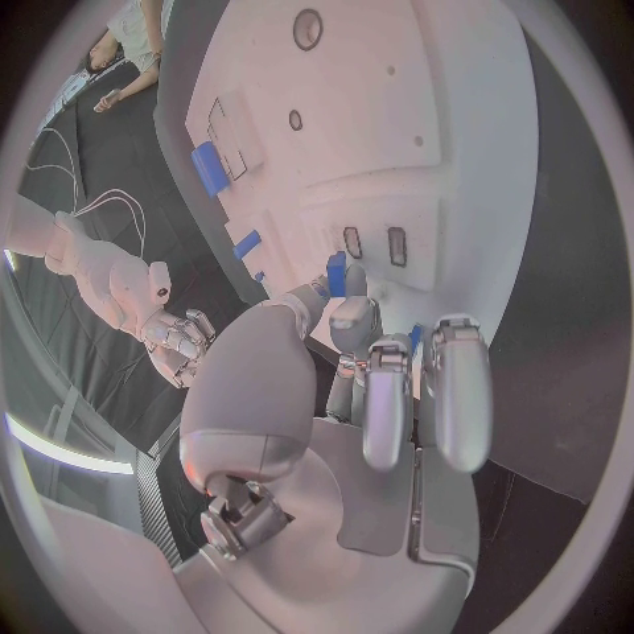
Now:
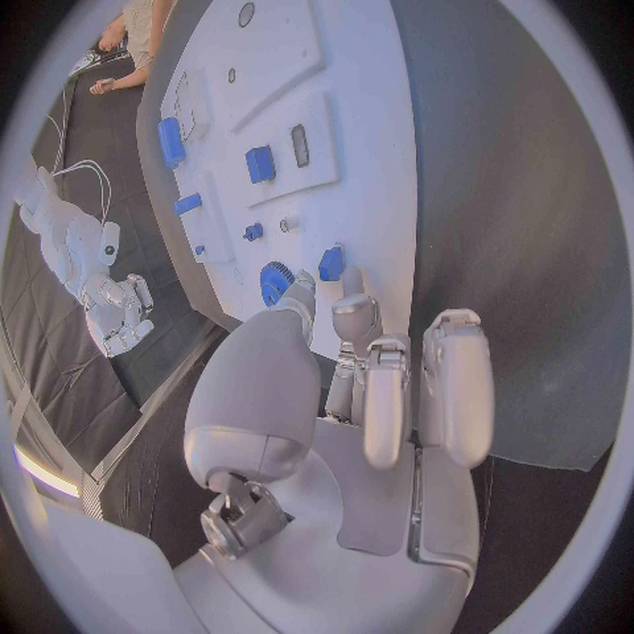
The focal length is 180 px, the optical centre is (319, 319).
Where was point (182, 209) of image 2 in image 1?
[242, 253]
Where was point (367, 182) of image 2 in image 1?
[459, 297]
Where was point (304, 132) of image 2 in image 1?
[404, 235]
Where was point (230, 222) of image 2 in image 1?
[296, 262]
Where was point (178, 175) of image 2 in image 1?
[224, 199]
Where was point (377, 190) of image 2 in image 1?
[466, 305]
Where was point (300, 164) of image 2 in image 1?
[395, 261]
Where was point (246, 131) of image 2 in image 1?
[320, 192]
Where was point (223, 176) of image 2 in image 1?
[288, 222]
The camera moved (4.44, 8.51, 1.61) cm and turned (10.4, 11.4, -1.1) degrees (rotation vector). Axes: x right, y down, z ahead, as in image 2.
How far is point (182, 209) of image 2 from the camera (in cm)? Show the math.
Match in image 1: (242, 253)
Lens distortion: too large to triangulate
Estimated depth ≈ 18.4 cm
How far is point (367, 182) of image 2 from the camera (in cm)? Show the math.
Match in image 1: (459, 297)
Lens distortion: too large to triangulate
Estimated depth ≈ 10.8 cm
